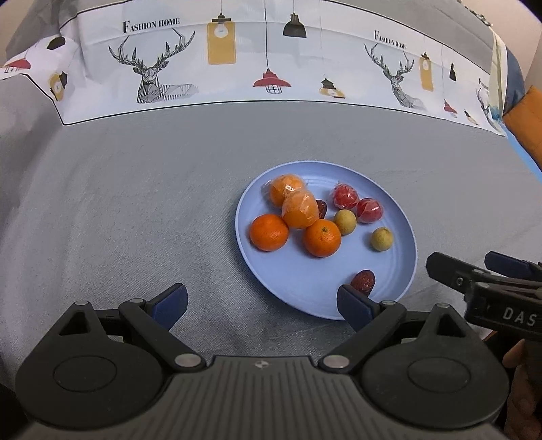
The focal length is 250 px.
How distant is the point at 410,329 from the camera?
0.267ft

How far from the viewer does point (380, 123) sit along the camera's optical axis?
449mm

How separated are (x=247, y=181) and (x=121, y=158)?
0.19 metres

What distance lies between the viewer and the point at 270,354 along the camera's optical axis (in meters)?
0.19

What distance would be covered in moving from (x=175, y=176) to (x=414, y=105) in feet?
2.10

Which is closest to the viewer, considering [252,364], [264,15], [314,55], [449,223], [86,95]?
[252,364]

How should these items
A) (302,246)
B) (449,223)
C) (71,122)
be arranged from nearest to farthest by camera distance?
(302,246) < (449,223) < (71,122)

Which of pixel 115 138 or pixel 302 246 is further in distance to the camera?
pixel 115 138

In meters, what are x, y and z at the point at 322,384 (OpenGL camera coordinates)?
(0.014, -0.038, -0.051)

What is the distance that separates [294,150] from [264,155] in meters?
0.05

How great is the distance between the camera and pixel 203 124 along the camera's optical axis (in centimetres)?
37.3

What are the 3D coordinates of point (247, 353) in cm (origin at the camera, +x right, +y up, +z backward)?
(-1.4, -10.5, -19.1)

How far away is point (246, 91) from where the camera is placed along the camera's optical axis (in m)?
0.45

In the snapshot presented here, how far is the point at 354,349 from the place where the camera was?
0.213ft

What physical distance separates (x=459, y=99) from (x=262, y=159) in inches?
33.32

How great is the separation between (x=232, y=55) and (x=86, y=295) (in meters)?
0.51

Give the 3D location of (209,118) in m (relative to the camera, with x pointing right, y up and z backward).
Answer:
(-0.090, 0.178, -0.384)

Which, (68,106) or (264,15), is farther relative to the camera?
(264,15)

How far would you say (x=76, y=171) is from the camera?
11.24 inches

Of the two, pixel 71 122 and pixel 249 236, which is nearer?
pixel 249 236

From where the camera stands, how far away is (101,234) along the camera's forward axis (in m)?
0.24

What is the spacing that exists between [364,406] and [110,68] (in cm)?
63.1

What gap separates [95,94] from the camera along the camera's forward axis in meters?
0.39
